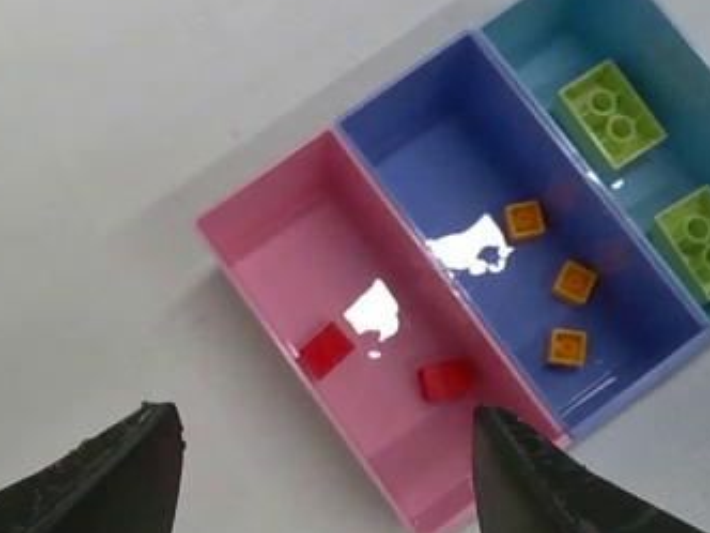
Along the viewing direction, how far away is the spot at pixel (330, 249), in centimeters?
42.5 centimetres

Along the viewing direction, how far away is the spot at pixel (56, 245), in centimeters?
43.0 centimetres

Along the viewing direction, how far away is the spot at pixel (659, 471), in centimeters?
40.0 centimetres

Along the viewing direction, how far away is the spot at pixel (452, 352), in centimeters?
41.0 centimetres

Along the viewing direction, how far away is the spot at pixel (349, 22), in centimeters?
45.5 centimetres

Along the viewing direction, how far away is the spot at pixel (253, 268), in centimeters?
42.4 centimetres

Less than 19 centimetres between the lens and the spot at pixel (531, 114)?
no

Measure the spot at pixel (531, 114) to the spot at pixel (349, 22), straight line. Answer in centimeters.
13.3 centimetres

